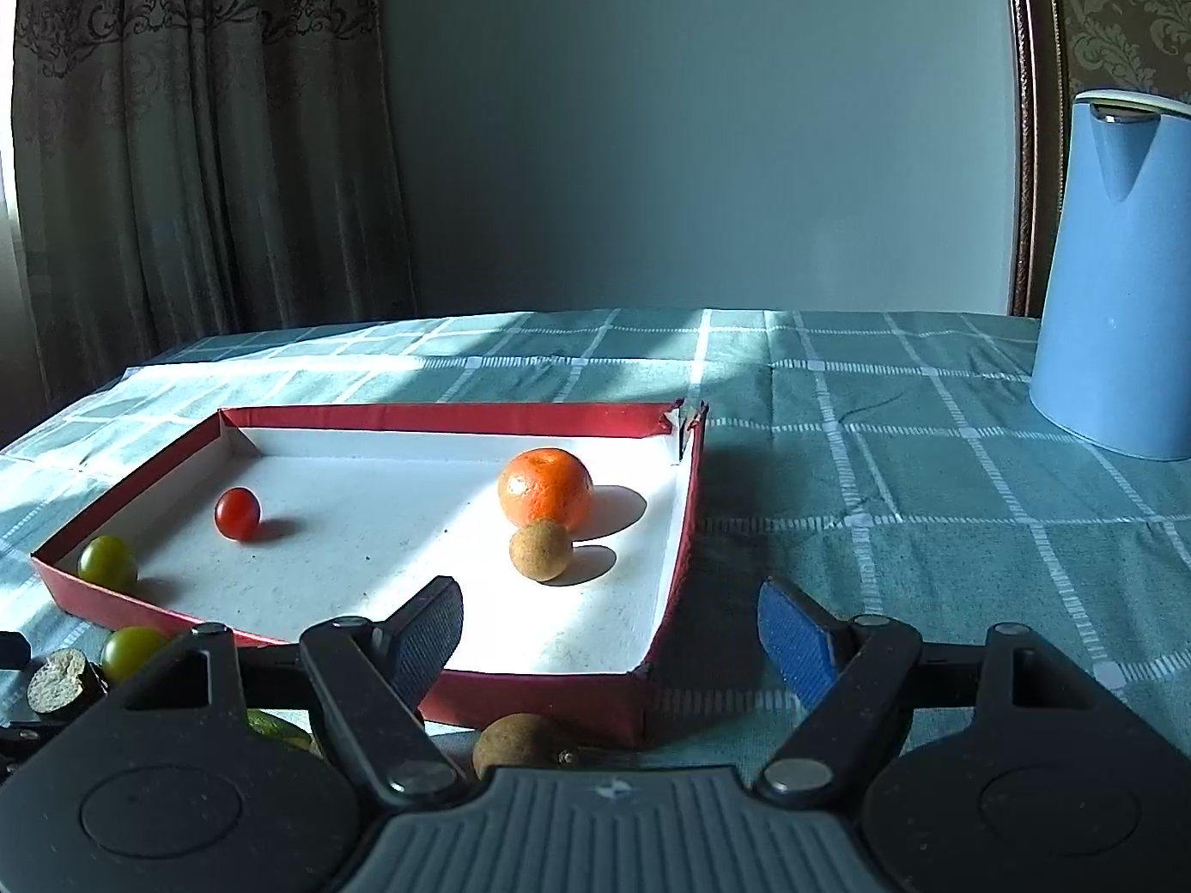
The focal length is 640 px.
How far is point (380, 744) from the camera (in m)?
0.061
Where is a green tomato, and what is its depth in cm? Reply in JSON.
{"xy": [105, 561], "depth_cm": 23.8}
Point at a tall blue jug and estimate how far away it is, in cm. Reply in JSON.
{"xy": [1131, 336], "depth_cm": 29.9}
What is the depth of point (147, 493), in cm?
31.7
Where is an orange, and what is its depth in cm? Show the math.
Position in the image: (543, 483)
Opposite edges: (497, 484), (591, 491)
Span in pixels = √((591 − 497)² + (491 − 484)²) = 94 px
Actual span ≈ 4.4 cm
Depth = focal length × actual span / span in pixels = 640 × 4.4 / 94 = 30.0 cm
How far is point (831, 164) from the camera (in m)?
0.949
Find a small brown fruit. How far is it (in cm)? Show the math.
Position in the image: (539, 549)
Opposite edges: (513, 565), (569, 537)
Span in pixels = √((569 − 513)² + (565 − 537)²) = 63 px
Actual span ≈ 2.6 cm
Depth = focal length × actual span / span in pixels = 640 × 2.6 / 63 = 26.4 cm
